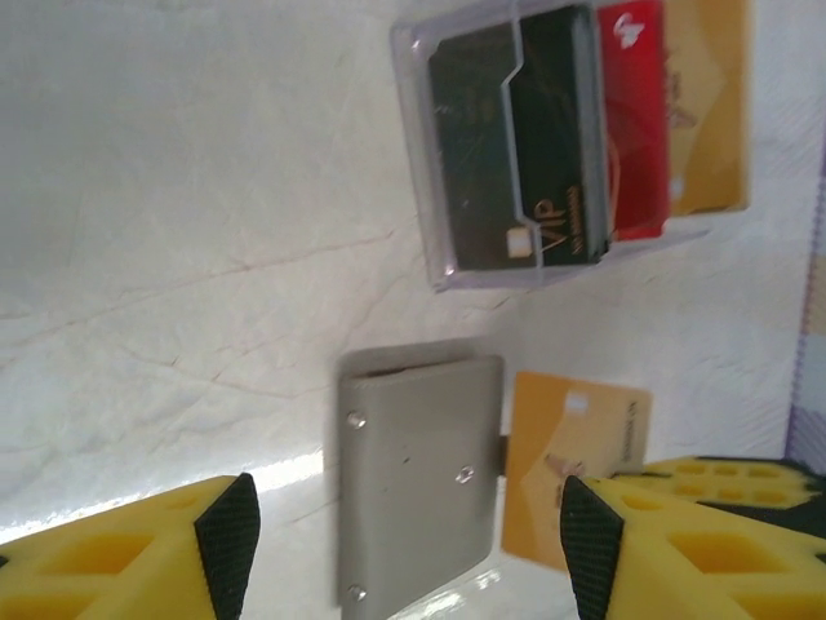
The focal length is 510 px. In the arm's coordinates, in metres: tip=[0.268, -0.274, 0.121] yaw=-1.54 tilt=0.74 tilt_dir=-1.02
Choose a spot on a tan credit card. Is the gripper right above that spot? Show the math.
Tan credit card: at (574, 426)
Going straight down, the gripper lands at: (221, 390)
Error right in the picture ~ 0.121 m
Error up in the picture ~ -0.024 m
Picture right, in the arm's axes = (cos(yaw), sin(yaw)) = (cos(-1.54), sin(-1.54)) = (0.031, -1.000)
Picture up, in the arm's axes = (-sin(yaw), cos(yaw)) = (1.000, 0.031)
Move = error right * picture right + error up * picture up = 0.121 * (0.031, -1.000) + (-0.024) * (1.000, 0.031) = (-0.020, -0.122) m
Goal = tip + move = (0.268, -0.274) + (-0.020, -0.122) = (0.248, -0.396) m
Length of the move = sqrt((-0.020)**2 + (-0.122)**2) = 0.124 m
Lined up (within 0.02 m)? 0.124 >= 0.02, so no
